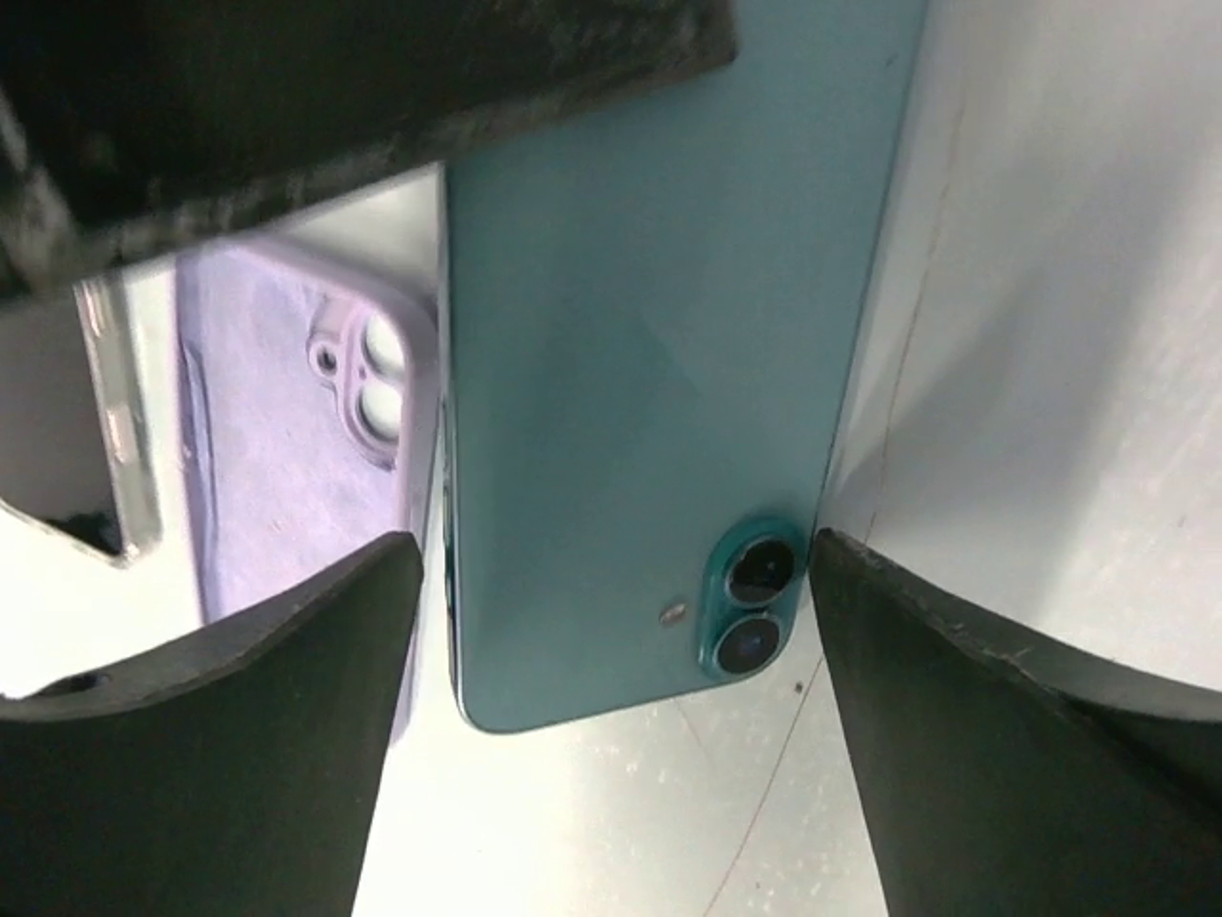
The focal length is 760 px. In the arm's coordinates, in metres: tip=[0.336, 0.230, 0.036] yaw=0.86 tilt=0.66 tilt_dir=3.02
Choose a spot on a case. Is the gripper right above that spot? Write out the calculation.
Case: at (287, 440)
Spot straight below the gripper: (611, 533)
Offset right in the image ≈ -0.109 m
Offset up in the image ≈ -0.003 m
Image right, in the arm's axes = (cos(yaw), sin(yaw)) = (cos(0.86), sin(0.86)) = (0.652, 0.758)
Image up, in the arm's axes = (-sin(yaw), cos(yaw)) = (-0.758, 0.652)
Move = offset right · image right + offset up · image up = -0.109 · (0.652, 0.758) + (-0.003) · (-0.758, 0.652) = (-0.069, -0.085) m
Goal = tip + move = (0.336, 0.230) + (-0.069, -0.085) = (0.267, 0.145) m
Length of the move = √((-0.069)² + (-0.085)²) = 0.109 m
Lined up (within 0.02 m)? 0.109 ≥ 0.02, so no
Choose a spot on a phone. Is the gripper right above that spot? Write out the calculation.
Phone: at (650, 325)
Spot straight below the gripper: (611, 533)
Offset right in the image ≈ 0.012 m
Offset up in the image ≈ 0.044 m
Image right, in the arm's axes = (cos(yaw), sin(yaw)) = (cos(0.86), sin(0.86)) = (0.652, 0.758)
Image up, in the arm's axes = (-sin(yaw), cos(yaw)) = (-0.758, 0.652)
Move = offset right · image right + offset up · image up = 0.012 · (0.652, 0.758) + 0.044 · (-0.758, 0.652) = (-0.026, 0.038) m
Goal = tip + move = (0.336, 0.230) + (-0.026, 0.038) = (0.310, 0.268) m
Length of the move = √((-0.026)² + 0.038²) = 0.046 m
Lined up (within 0.02 m)? 0.046 ≥ 0.02, so no
